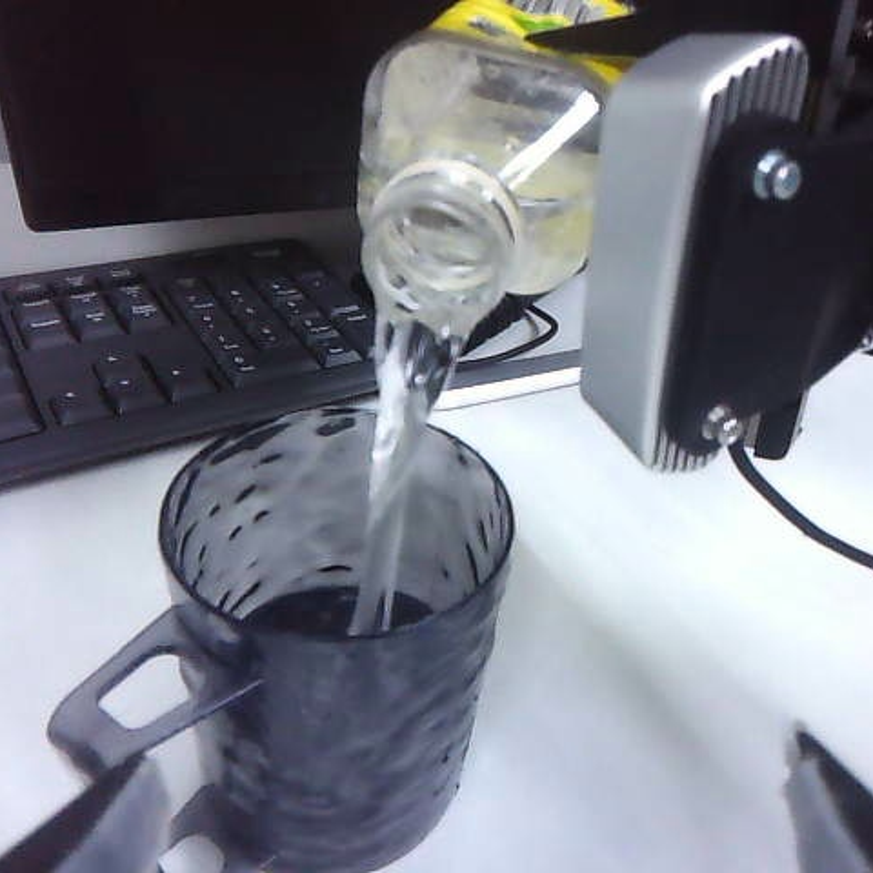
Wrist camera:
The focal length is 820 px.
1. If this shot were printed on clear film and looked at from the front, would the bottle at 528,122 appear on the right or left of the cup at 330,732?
right
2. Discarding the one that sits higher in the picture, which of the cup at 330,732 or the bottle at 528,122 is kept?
the cup
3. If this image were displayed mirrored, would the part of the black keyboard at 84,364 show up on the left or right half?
right
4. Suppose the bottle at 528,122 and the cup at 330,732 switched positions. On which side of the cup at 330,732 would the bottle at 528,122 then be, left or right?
left
